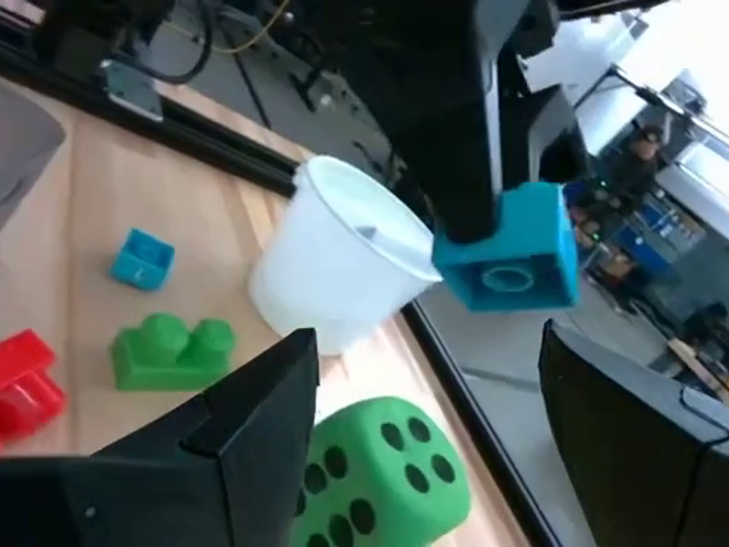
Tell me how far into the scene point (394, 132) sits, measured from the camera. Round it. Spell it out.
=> thirteen centimetres
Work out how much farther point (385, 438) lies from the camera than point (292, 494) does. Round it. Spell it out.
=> seventeen centimetres
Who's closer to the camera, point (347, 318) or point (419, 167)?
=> point (419, 167)
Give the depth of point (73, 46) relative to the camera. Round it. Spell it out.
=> forty-two centimetres
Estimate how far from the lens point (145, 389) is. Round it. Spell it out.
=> twenty-nine centimetres
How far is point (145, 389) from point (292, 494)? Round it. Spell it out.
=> twenty-three centimetres
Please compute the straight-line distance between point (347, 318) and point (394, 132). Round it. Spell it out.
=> twenty-seven centimetres
